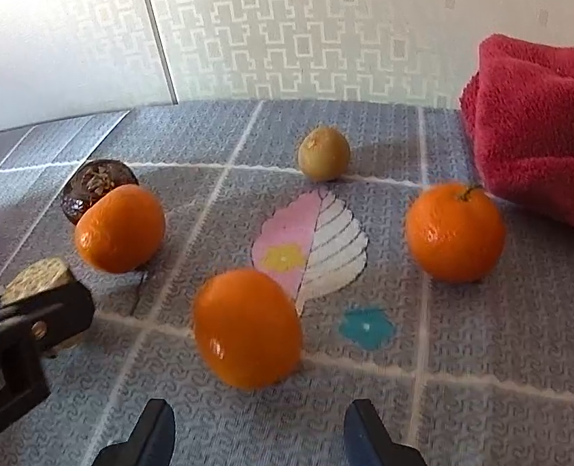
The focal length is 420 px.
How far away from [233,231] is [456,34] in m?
0.187

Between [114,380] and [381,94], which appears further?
[381,94]

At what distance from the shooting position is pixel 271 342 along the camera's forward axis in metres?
0.120

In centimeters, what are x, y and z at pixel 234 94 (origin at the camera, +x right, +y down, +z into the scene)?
(-3.7, -10.2, 29.3)

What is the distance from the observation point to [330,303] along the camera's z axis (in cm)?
15.6

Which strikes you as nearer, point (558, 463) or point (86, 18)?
point (558, 463)

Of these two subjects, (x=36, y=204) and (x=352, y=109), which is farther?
(x=352, y=109)

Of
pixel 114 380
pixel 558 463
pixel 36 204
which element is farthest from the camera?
pixel 36 204

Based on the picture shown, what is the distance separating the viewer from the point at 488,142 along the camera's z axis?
0.168 m

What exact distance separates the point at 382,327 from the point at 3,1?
0.359 m

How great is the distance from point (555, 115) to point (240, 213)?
0.153 metres

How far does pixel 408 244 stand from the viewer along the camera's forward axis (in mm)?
158

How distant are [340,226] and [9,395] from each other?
0.149 meters

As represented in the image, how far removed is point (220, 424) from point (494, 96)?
0.578 ft

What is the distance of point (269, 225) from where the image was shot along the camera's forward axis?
190mm

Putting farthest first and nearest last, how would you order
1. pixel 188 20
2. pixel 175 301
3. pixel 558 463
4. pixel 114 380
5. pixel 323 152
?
pixel 188 20 → pixel 323 152 → pixel 175 301 → pixel 114 380 → pixel 558 463

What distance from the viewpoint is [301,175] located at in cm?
21.4

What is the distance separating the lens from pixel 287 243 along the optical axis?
0.592ft

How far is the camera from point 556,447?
0.104 meters

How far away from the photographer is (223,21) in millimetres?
254

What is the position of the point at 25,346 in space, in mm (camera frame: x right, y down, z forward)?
(-51, 21, 68)

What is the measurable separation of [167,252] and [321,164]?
8.2 centimetres

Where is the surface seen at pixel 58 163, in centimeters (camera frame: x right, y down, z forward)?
(-15.4, -5.3, 25.4)
